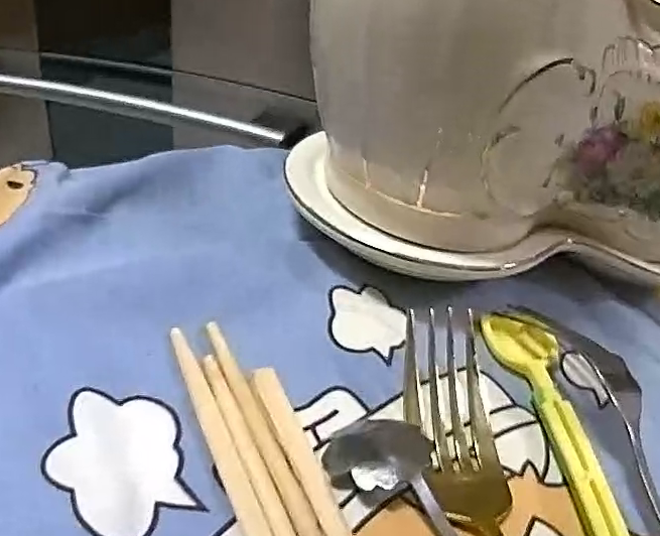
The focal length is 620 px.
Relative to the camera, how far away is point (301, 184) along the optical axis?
0.21 meters

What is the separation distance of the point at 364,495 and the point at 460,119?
0.10 m

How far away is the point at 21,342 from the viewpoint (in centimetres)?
15.9

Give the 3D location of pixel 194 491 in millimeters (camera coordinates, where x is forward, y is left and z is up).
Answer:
(137, 31, -52)

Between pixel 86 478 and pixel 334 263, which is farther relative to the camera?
pixel 334 263

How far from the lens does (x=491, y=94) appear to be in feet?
0.52

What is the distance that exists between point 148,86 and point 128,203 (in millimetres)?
444

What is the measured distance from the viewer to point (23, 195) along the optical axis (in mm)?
213

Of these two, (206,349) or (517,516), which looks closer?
(517,516)

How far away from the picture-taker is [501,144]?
0.552 ft

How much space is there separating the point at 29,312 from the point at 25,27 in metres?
0.60

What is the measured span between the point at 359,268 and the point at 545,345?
67 mm

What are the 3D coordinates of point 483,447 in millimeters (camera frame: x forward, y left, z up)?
(160, -42, -47)

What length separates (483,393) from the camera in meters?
0.18

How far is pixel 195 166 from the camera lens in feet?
0.81

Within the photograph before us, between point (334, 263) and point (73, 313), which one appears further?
point (334, 263)

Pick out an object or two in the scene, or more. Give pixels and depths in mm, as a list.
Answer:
- gold fork (469, 450): 159 mm
- small spoon (378, 460): 151 mm
- yellow plastic spoon (589, 501): 146 mm
- white ceramic two-pot holder (529, 88): 155 mm

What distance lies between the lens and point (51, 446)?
0.14 meters
